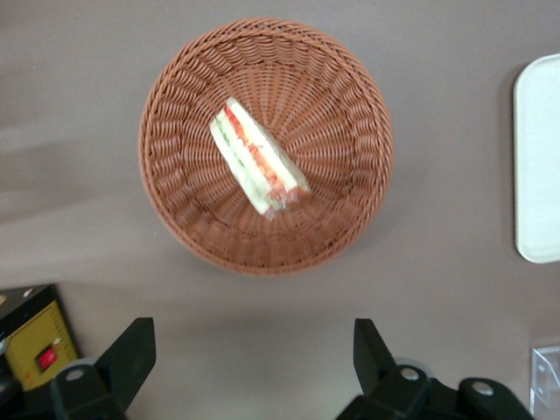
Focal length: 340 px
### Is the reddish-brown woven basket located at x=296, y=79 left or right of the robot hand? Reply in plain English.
My answer: right.

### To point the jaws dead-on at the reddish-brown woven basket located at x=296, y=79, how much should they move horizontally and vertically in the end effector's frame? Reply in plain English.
You'd move 0.030m to the right and 0.171m up.

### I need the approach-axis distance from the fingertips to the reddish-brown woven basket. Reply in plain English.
Something like 0.271m.

